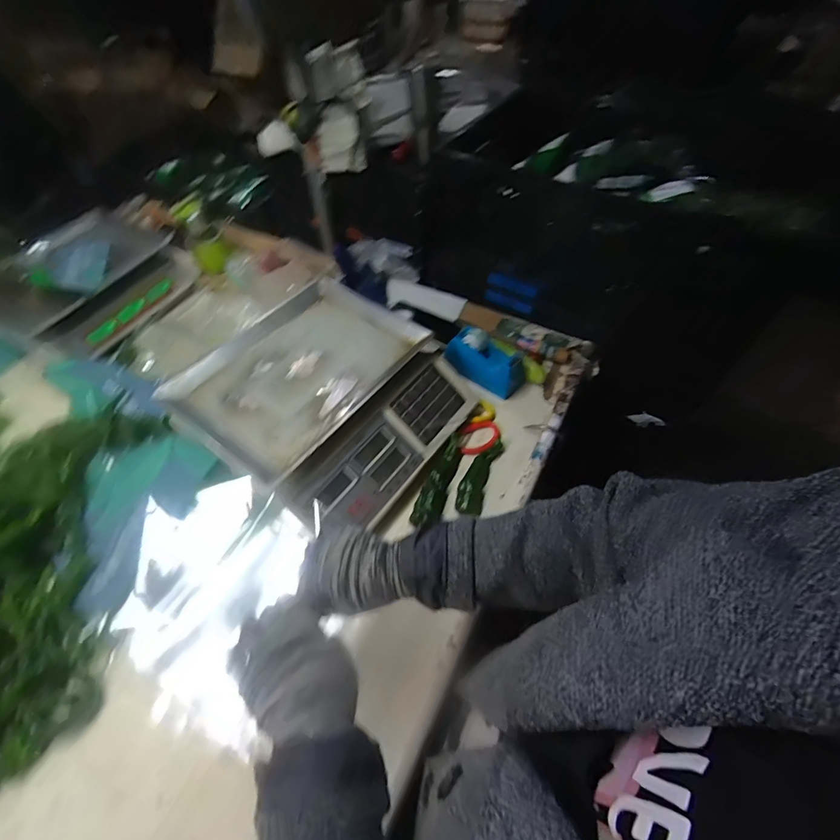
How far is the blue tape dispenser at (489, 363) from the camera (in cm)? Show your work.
Edge pixels: (451, 339), (520, 387)
Real span ~ 14.8 cm
Apparent span = sqrt((520 - 451)**2 + (387 - 339)**2) = 84 px
Focal length ~ 430 px
Distance from the camera = focal length * real span / apparent span = 430 * 14.8 / 84 = 75.8 cm
